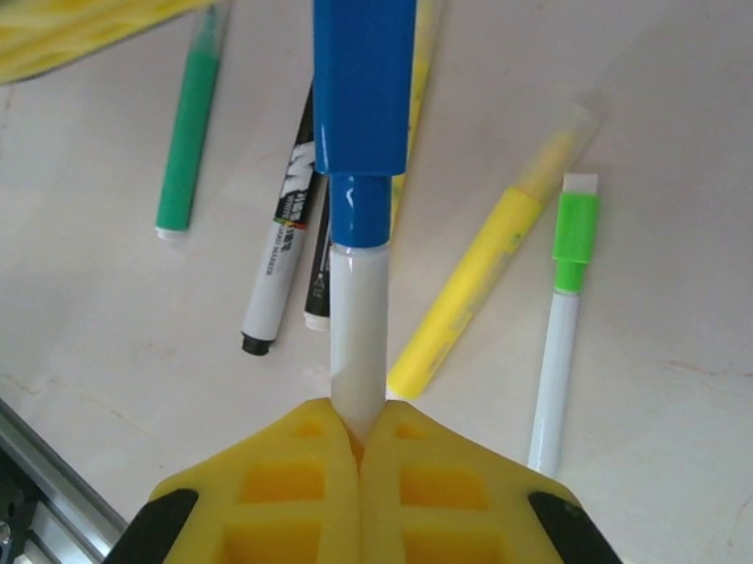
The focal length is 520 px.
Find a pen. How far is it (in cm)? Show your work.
Position in the image: (212, 21)
Edge pixels: (176, 113), (208, 119)
Size in the image = √((208 - 176)² + (119 - 113)²) = 33 px
True size ≈ 1.7 cm
Depth = focal length × true size / size in the image = 520 × 1.7 / 33 = 26.8 cm
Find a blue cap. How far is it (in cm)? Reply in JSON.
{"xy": [364, 20], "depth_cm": 6.6}
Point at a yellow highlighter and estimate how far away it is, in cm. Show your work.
Position in the image: (523, 200)
Edge pixels: (474, 239), (507, 261)
Size in the image = √((507 - 474)² + (261 - 239)²) = 40 px
True size ≈ 1.5 cm
Depth = focal length × true size / size in the image = 520 × 1.5 / 40 = 19.5 cm
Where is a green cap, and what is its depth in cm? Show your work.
Position in the image: (578, 200)
Edge pixels: (569, 291), (582, 175)
Size in the image = √((582 - 569)² + (291 - 175)²) = 117 px
True size ≈ 4.1 cm
Depth = focal length × true size / size in the image = 520 × 4.1 / 117 = 18.2 cm
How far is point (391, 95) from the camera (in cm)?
6.9
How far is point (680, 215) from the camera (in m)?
0.175
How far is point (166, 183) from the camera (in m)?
0.272
